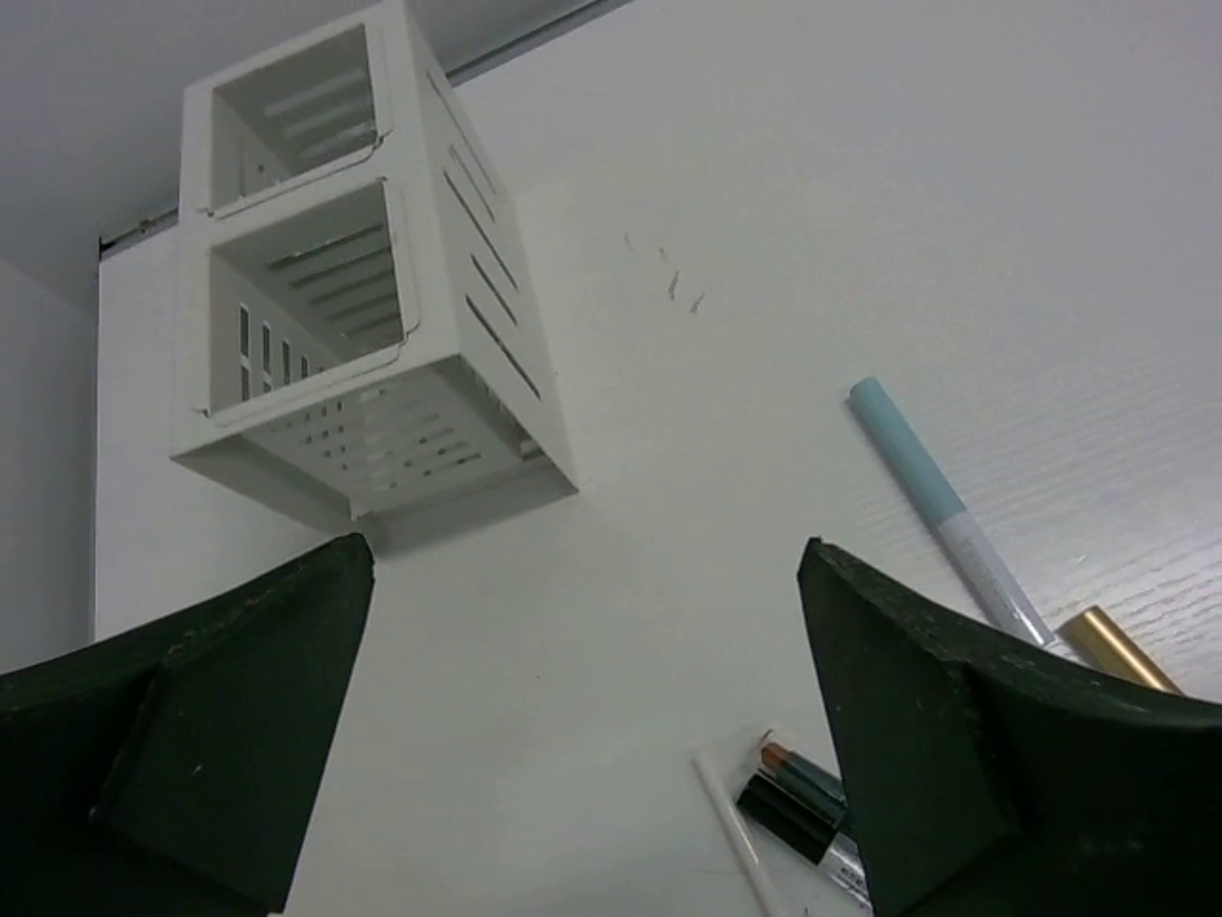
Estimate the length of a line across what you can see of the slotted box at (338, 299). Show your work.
Real size ~ 20.0 cm
Endpoints: (284, 46), (383, 508)
Apparent size = sqrt((383 - 284)**2 + (508 - 46)**2) = 472 px
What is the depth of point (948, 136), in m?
0.365
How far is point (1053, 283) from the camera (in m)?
0.322
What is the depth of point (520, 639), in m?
0.325
